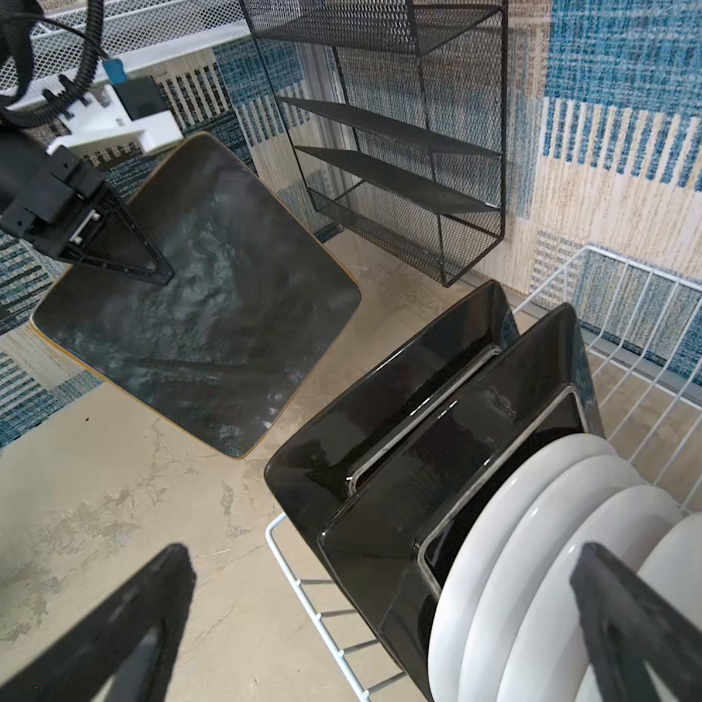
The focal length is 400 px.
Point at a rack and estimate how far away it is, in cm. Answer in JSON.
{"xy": [684, 347], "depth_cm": 46.2}
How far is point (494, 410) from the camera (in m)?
0.233
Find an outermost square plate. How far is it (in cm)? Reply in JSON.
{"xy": [212, 344], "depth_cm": 35.6}
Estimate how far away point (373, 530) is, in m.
0.201
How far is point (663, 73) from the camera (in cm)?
35.5
